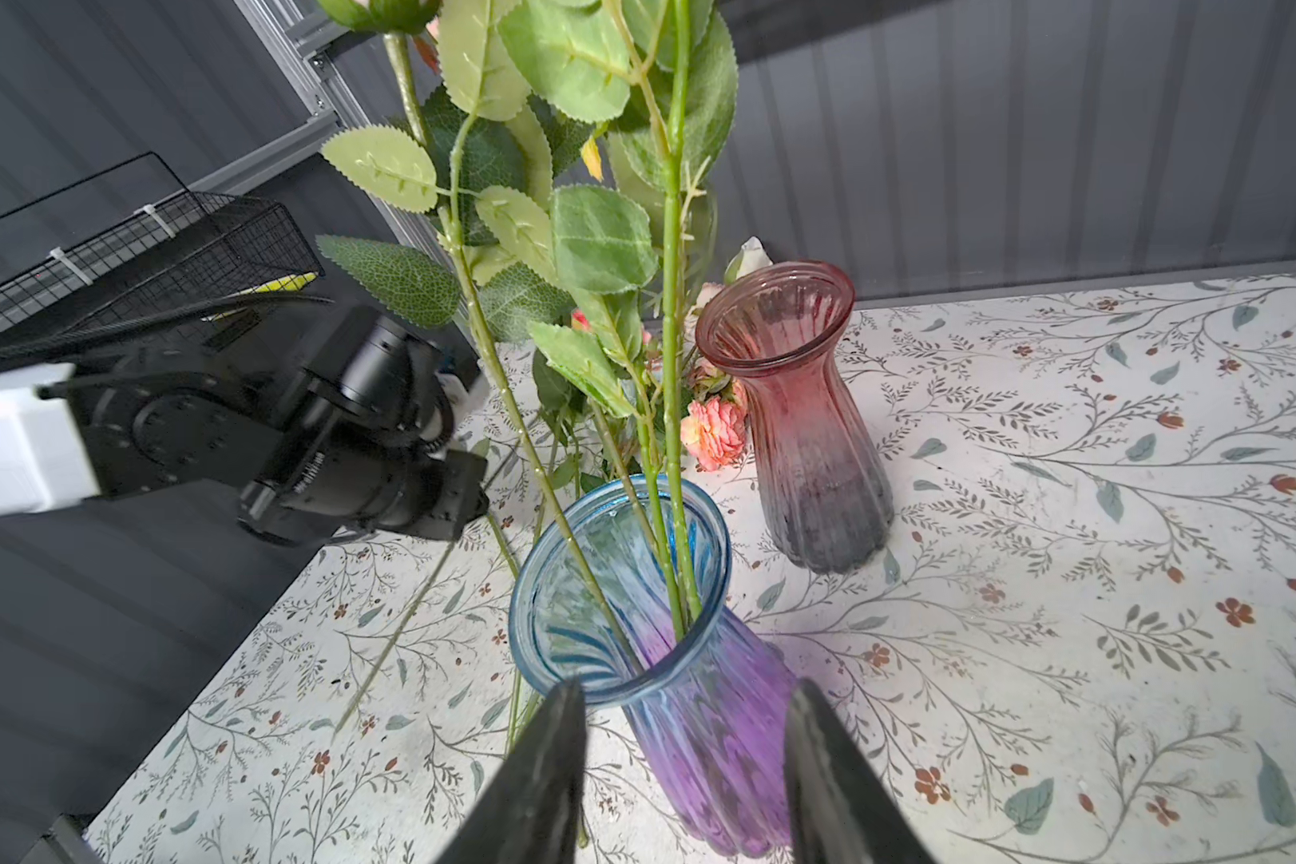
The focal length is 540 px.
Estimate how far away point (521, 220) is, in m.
0.207
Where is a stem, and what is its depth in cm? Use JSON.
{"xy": [396, 44], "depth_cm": 18.8}
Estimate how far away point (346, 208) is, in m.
0.793
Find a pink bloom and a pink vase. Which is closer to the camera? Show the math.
Pink bloom: pixel (715, 420), depth: about 53.6 cm
Pink vase: pixel (774, 323), depth: about 36.7 cm
Comparison: 36.7 < 53.6
Closer to the camera: pink vase
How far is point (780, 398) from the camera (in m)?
0.331
